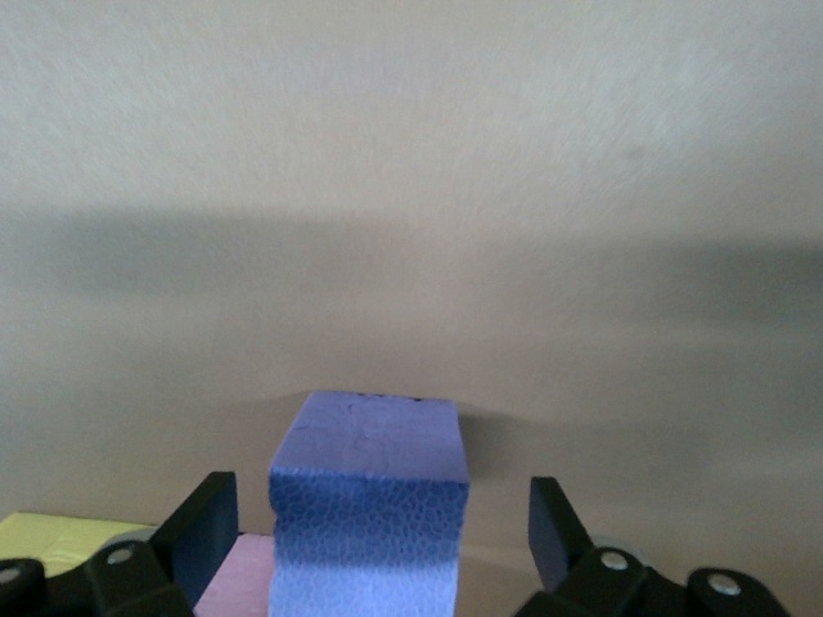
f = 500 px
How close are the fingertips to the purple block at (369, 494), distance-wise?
About 22 millimeters from the purple block at (369, 494).

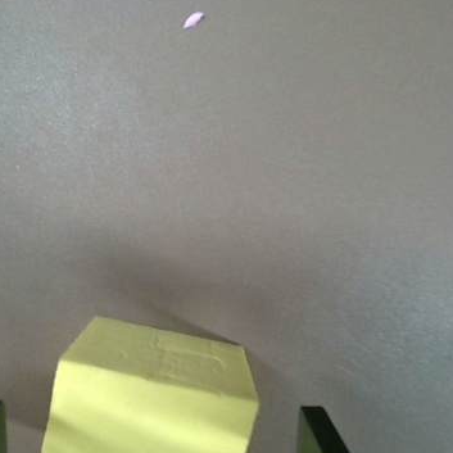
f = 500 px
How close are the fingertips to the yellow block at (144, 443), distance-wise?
About 8 millimeters from the yellow block at (144, 443).

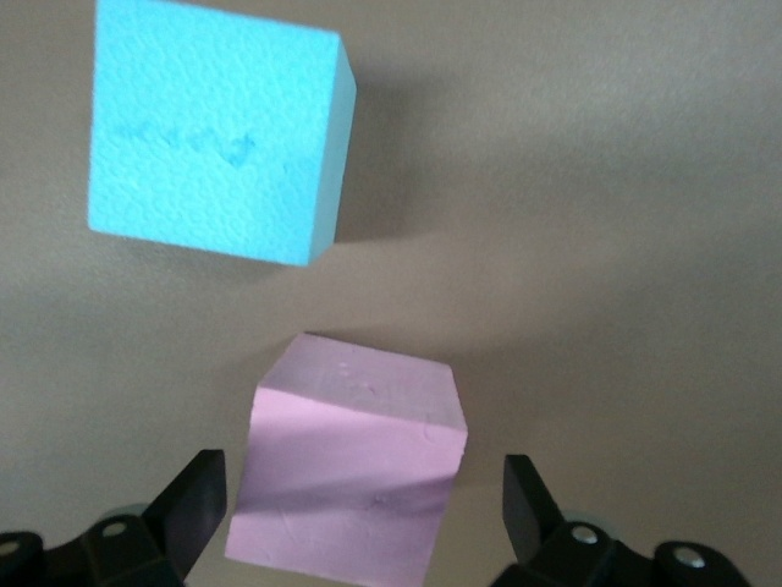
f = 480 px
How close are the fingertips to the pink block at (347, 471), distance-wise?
About 26 millimeters from the pink block at (347, 471).

